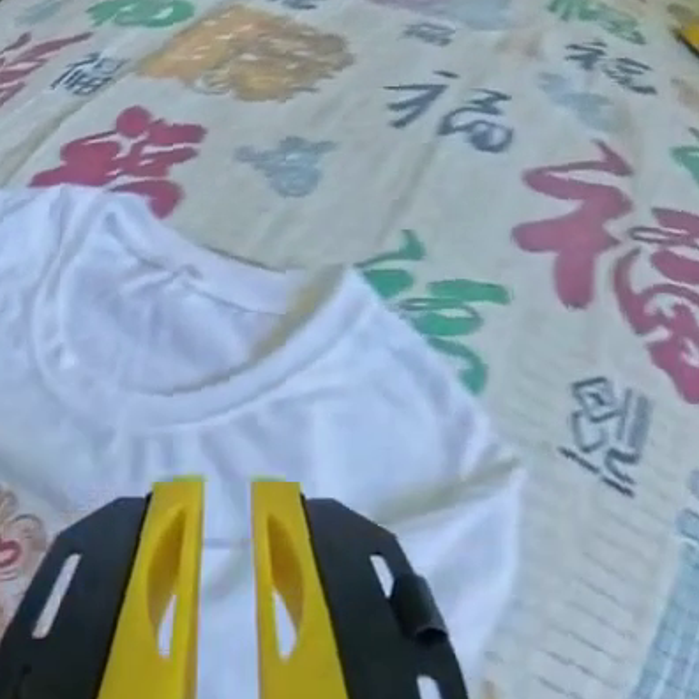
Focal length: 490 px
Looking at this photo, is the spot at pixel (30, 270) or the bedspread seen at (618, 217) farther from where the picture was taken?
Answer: The bedspread seen at (618, 217).
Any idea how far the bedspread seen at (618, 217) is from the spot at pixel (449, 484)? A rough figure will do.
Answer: 31 cm.
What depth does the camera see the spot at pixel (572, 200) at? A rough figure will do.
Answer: 43 cm.
